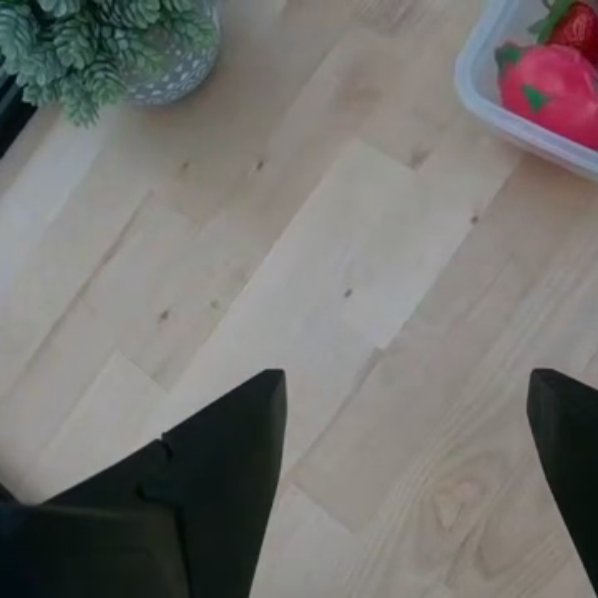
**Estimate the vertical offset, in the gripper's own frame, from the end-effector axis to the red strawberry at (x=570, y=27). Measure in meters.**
0.097 m up

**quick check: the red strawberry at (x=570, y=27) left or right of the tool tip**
Right

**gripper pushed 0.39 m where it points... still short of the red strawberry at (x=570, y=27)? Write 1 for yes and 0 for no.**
0

